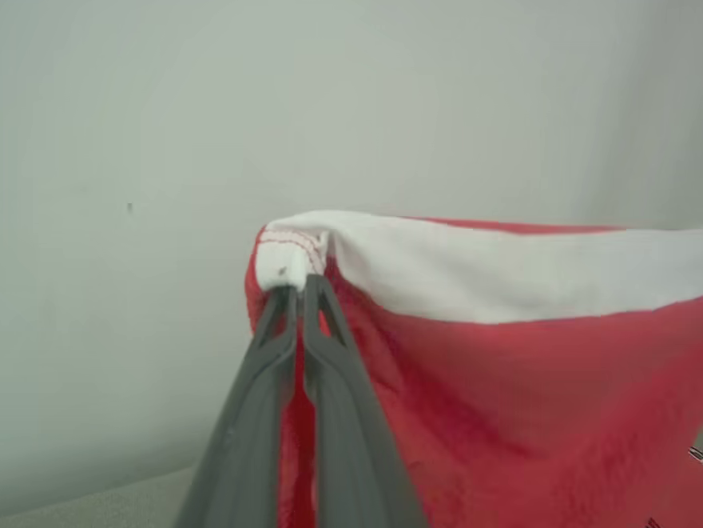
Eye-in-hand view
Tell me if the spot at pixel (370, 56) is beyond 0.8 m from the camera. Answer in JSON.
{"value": false}
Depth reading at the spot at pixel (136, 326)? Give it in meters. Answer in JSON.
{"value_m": 0.405}
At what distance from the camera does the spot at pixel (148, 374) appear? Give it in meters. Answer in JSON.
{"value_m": 0.436}
